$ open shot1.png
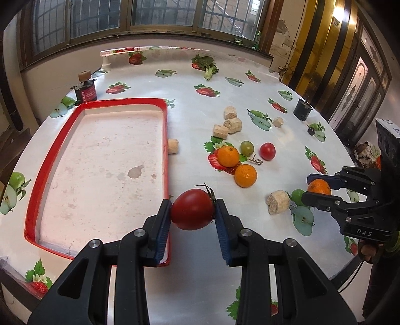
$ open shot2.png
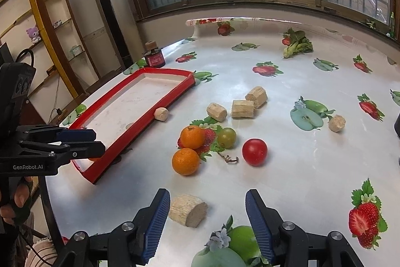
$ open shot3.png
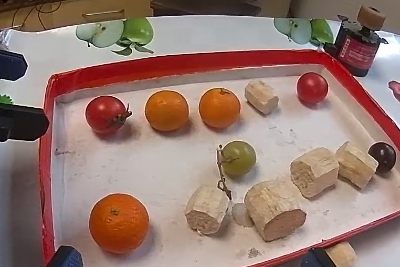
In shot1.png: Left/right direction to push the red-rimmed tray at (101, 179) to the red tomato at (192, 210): right.
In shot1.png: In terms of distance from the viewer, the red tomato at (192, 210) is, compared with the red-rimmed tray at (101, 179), closer.
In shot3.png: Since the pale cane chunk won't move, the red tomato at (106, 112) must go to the right in the image to meet it.
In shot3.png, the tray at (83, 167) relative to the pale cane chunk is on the left.
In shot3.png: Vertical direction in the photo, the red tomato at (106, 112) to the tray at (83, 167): down.
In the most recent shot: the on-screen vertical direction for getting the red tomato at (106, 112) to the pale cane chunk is down
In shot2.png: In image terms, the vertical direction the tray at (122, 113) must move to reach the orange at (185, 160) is down.
